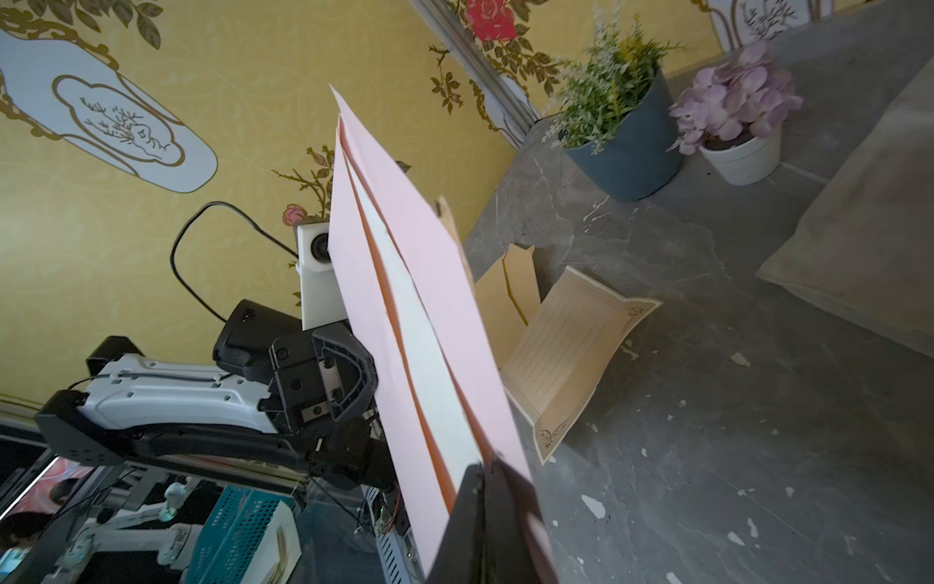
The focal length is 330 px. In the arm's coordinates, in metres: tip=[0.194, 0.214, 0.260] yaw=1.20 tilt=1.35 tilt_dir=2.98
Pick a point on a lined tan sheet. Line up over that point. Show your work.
Lined tan sheet: pixel (570, 354)
Spot straight below the gripper: below the picture
Offset right in the picture ≈ -0.077 m
Offset up in the picture ≈ 0.217 m
Picture right, in the arm's axes = (cos(yaw), sin(yaw)) = (cos(1.20), sin(1.20)) = (0.362, 0.932)
Picture up, in the arm's axes = (-sin(yaw), cos(yaw)) = (-0.932, 0.362)
Move = offset right × picture right + offset up × picture up = -0.077 × (0.362, 0.932) + 0.217 × (-0.932, 0.362) = (-0.230, 0.007) m
Goal = tip + move = (0.194, 0.214) + (-0.230, 0.007) = (-0.036, 0.221) m
Length of the move = √((-0.230)² + 0.007²) = 0.230 m
Lined up to begin with (within 0.02 m)? 0.230 ≥ 0.02, so no
